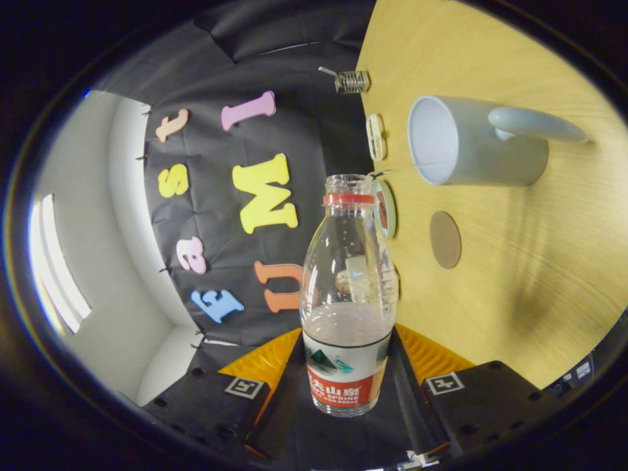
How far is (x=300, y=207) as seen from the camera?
2.885ft

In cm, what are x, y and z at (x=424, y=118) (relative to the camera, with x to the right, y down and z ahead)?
(7.7, -10.1, 11.7)

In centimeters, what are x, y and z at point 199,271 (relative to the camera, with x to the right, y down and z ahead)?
(-65.2, 22.1, 104.0)

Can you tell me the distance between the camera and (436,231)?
1.028 ft

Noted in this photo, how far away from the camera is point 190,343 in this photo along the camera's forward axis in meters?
1.134

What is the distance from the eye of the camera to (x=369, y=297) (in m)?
0.097

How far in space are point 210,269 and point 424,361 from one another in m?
1.140

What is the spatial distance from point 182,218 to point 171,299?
693mm

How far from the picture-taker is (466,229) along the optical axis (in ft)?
0.739

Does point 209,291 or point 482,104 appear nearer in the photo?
point 482,104

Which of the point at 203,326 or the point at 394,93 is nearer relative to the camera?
the point at 394,93

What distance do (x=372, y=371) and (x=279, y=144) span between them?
90.2cm

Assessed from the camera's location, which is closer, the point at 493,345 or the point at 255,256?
the point at 493,345

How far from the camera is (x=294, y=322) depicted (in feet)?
3.242

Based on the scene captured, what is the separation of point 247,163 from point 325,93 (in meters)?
0.493

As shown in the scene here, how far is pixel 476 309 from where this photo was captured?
8.07 inches

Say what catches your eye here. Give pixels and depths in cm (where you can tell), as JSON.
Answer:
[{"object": "wooden table", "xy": [541, 275]}, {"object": "clear plastic bottle", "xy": [348, 287]}, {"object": "small glass container", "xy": [352, 81]}, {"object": "round teal-rimmed disc", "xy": [385, 208], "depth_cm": 54.6}, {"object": "round brown coaster", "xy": [445, 239], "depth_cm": 28.7}, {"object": "grey-blue cup", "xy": [475, 147], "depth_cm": 8.5}]

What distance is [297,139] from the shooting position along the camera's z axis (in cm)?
78.7
